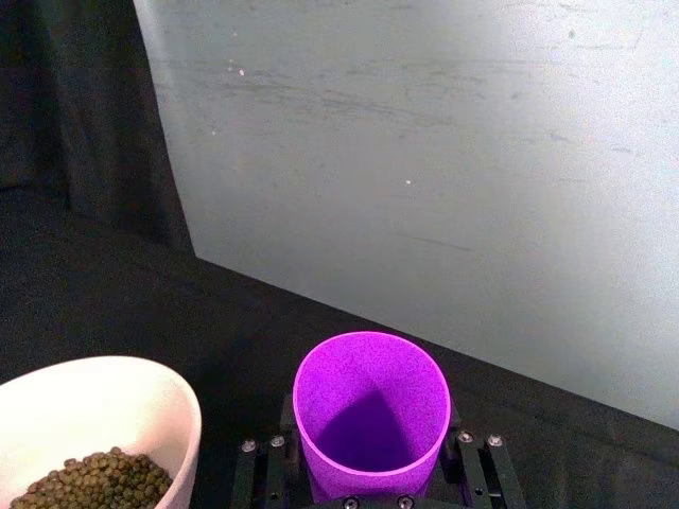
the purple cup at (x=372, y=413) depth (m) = 0.17
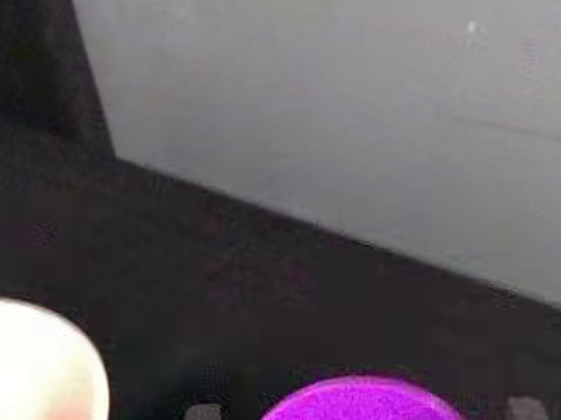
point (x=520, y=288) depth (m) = 0.72
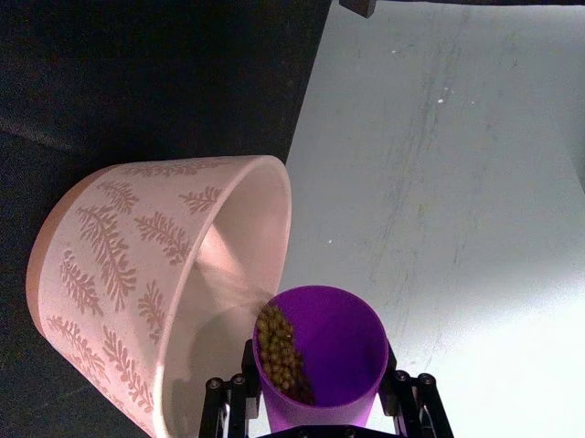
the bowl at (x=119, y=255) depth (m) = 0.12
